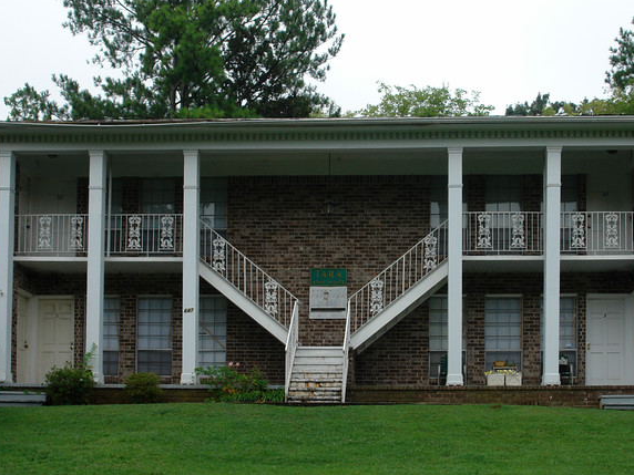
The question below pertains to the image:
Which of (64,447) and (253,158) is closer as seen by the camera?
(64,447)

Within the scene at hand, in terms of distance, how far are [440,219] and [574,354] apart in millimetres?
3988

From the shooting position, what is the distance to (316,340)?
882 inches

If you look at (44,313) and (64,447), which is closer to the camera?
(64,447)

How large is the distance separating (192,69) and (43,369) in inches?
545

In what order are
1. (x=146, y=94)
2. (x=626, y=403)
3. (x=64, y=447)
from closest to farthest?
(x=64, y=447), (x=626, y=403), (x=146, y=94)

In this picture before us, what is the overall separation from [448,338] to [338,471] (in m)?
8.32

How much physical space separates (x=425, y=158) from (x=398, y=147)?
4.37ft

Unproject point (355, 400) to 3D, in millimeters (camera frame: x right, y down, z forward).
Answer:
(702, 2970, 19616)

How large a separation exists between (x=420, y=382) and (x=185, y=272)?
17.7 feet

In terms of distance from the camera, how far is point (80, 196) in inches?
926

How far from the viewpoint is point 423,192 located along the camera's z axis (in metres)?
22.9

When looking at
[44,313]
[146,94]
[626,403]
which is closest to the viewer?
[626,403]

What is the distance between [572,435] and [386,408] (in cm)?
364

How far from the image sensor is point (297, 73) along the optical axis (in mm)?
38359

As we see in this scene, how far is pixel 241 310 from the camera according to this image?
23.1 m

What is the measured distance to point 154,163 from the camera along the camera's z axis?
22779mm

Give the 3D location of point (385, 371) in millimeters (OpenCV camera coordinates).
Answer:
(1435, 2814, 22539)

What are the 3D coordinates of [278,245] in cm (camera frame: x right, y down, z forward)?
(-82, 16, 2306)

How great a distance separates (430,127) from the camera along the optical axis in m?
20.3

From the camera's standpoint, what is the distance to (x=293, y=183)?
2324cm

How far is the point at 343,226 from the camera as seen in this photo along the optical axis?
2300 cm

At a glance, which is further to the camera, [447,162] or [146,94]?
[146,94]
